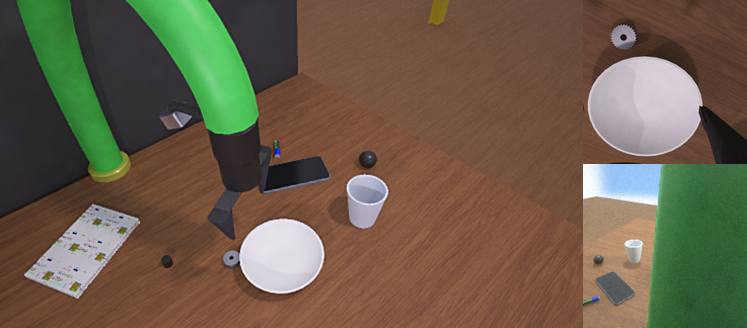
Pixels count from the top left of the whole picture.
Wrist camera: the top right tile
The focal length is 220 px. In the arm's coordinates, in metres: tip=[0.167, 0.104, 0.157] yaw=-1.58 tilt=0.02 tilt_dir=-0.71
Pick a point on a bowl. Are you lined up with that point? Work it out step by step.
Bowl: at (645, 106)
Going straight down, the gripper lands at: (645, 64)
Offset right in the picture ≈ 0.000 m
Offset up in the picture ≈ -0.069 m
Picture right, in the arm's axes = (cos(yaw), sin(yaw)) = (cos(-1.58), sin(-1.58)) = (-0.009, -1.000)
Picture up, in the arm's axes = (-sin(yaw), cos(yaw)) = (1.000, -0.009)
Move = offset right × picture right + offset up × picture up = 0.000 × (-0.009, -1.000) + (-0.069) × (1.000, -0.009) = (-0.069, 0.001) m
New position = tip + move = (0.167, 0.104) + (-0.069, 0.001) = (0.098, 0.105) m
Distance to move = √((-0.069)² + 0.001²) = 0.069 m
Lined up (within 0.02 m)? 0.069 ≥ 0.02, so no
